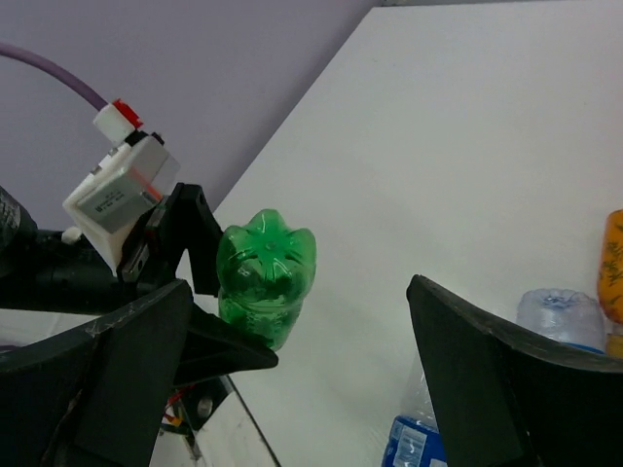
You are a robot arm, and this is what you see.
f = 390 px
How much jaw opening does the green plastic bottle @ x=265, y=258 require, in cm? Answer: 5.9 cm
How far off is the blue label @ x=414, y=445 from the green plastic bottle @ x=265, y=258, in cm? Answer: 22.0 cm
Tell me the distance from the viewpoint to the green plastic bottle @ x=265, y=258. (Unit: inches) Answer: 8.7 in
